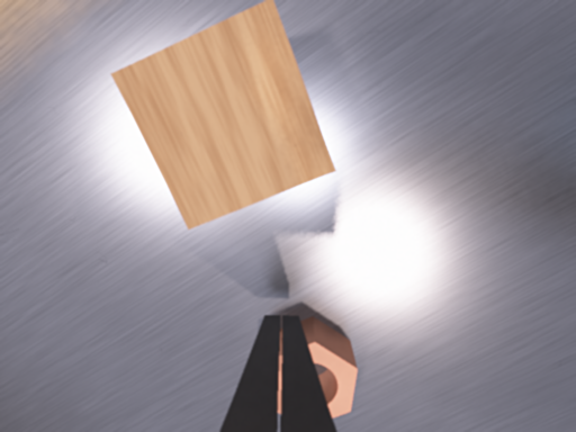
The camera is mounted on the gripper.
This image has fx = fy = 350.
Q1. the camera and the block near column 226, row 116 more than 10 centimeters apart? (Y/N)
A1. N

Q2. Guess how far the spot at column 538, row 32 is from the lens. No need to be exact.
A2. Around 11 centimeters.

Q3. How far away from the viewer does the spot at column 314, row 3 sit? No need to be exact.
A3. Roughly 11 centimeters from the viewpoint.

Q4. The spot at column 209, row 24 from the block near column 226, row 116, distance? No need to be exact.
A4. About 5 centimeters, straight-line.

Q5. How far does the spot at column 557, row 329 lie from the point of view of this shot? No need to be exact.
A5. Somewhere near 14 centimeters.

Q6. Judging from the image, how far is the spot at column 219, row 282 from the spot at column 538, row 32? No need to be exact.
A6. About 14 centimeters apart.

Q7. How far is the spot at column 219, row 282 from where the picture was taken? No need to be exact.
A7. The camera is 13 centimeters from the spot at column 219, row 282.

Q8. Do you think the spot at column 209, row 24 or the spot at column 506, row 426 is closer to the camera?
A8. The spot at column 209, row 24, I think.

